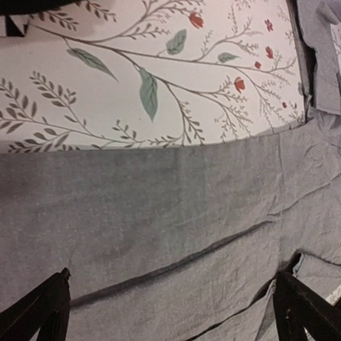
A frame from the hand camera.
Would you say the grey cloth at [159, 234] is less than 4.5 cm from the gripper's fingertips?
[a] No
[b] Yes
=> a
